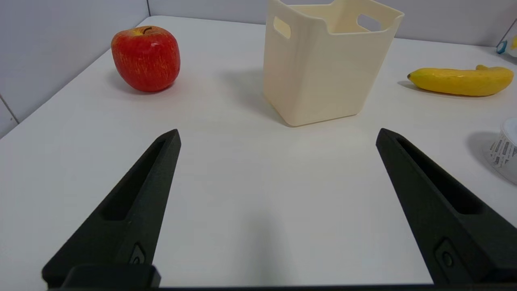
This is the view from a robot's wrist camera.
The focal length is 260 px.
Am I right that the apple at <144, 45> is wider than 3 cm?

yep

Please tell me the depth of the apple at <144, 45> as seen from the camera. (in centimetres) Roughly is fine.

30

